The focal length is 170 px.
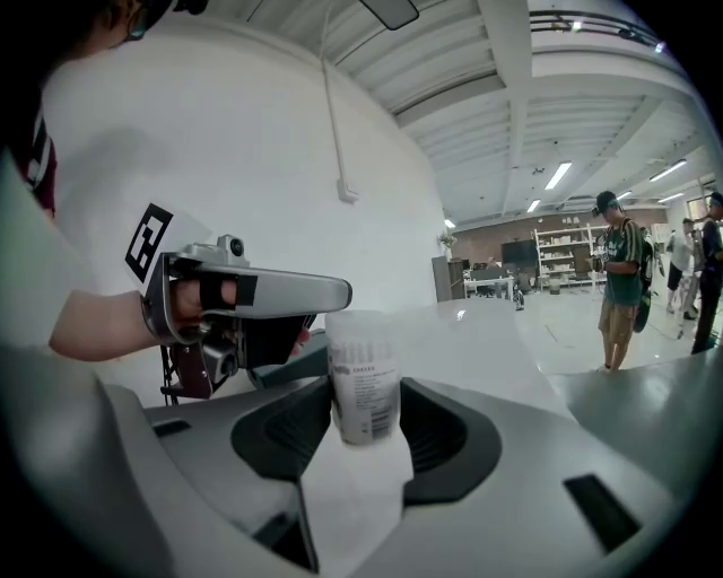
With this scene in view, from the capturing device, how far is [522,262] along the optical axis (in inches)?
151.51

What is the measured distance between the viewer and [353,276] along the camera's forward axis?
673 millimetres

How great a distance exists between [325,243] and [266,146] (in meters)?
0.391

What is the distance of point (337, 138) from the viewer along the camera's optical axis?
634mm

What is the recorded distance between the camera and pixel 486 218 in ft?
13.544

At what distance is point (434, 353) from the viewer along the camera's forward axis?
1.290ft

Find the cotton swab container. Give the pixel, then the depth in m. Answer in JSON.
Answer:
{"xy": [362, 378], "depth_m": 0.090}

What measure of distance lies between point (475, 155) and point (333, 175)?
2.798 metres

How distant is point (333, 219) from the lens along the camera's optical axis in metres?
0.613

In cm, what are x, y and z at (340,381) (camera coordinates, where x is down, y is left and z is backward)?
(5.3, 1.4, -9.4)

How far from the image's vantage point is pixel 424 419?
2.94 inches

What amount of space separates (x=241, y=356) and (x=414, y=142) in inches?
96.89

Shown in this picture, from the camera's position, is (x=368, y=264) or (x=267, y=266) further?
(x=368, y=264)

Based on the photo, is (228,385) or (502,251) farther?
(502,251)

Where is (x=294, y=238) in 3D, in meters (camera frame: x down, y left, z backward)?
(-0.162, 0.214, -0.490)

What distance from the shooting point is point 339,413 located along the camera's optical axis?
0.097m

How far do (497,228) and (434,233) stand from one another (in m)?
4.147

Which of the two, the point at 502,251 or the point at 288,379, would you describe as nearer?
the point at 288,379
